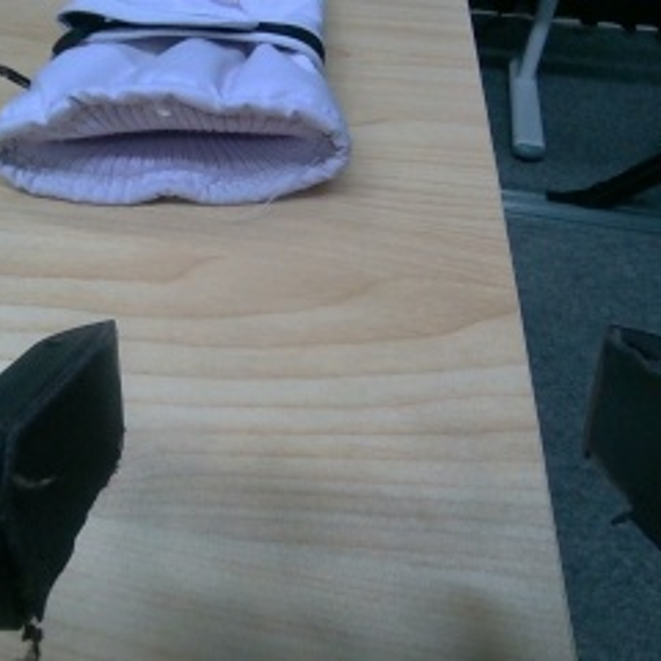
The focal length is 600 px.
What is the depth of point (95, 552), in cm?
12.0
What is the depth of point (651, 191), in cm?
129.9
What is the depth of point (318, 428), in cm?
14.1
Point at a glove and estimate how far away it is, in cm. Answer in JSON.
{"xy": [174, 106], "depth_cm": 17.5}
